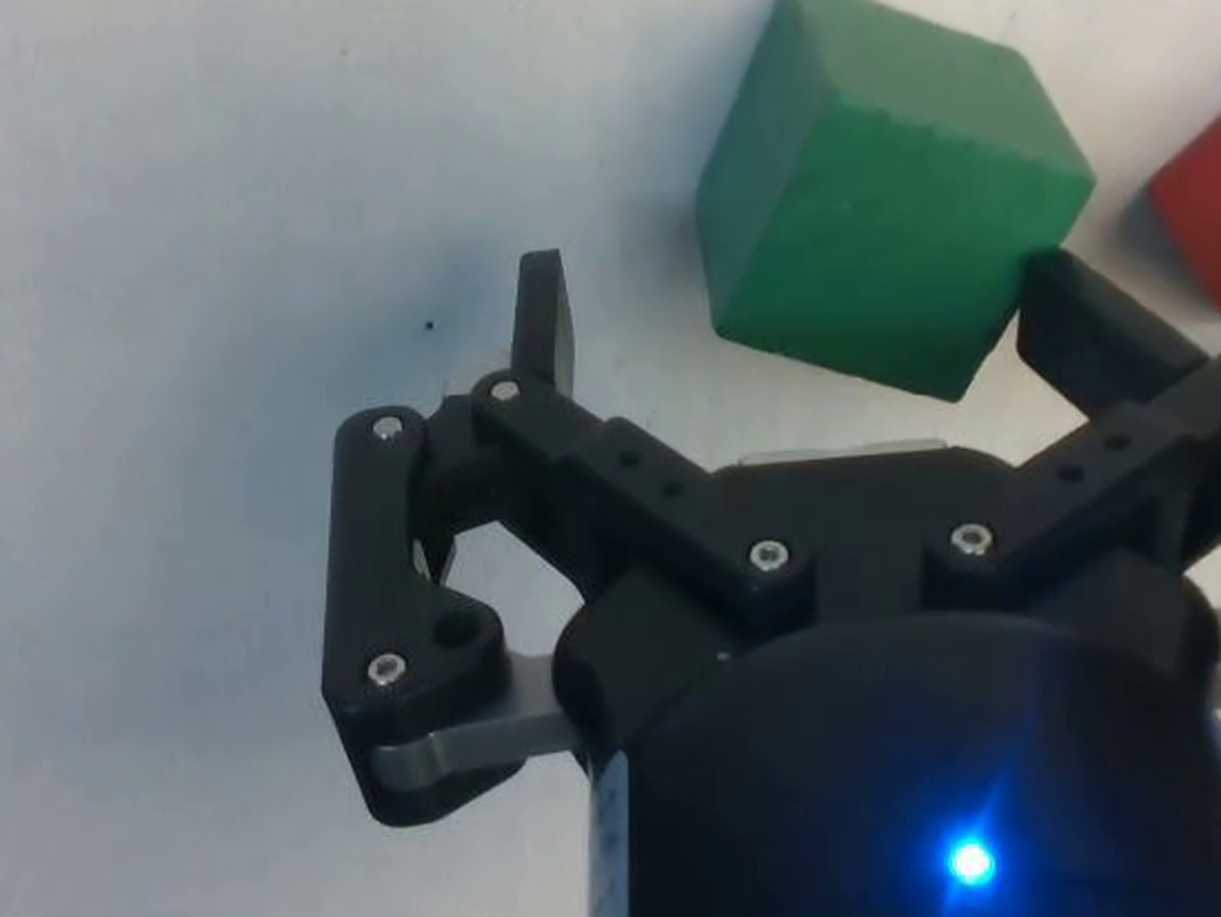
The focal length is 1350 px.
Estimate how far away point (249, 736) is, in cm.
39.2
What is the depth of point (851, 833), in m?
0.104
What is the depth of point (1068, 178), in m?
0.222
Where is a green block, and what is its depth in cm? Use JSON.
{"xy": [889, 187], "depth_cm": 22.2}
